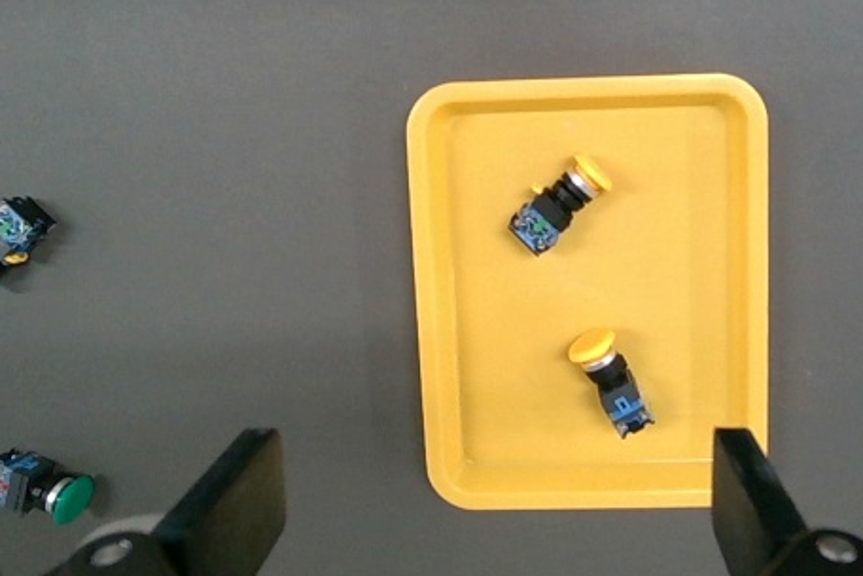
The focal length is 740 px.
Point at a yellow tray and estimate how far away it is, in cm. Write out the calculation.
Position in the image: (659, 260)
Endpoints: (585, 80), (600, 506)
Apparent size = √((600 - 585)² + (506 - 80)²) = 426 px
Real size ≈ 33.3 cm
Depth = focal length · real size / apparent size = 740 · 33.3 / 426 = 57.8 cm
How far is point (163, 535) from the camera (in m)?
0.12
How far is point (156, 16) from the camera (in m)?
0.58
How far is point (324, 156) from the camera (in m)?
0.58
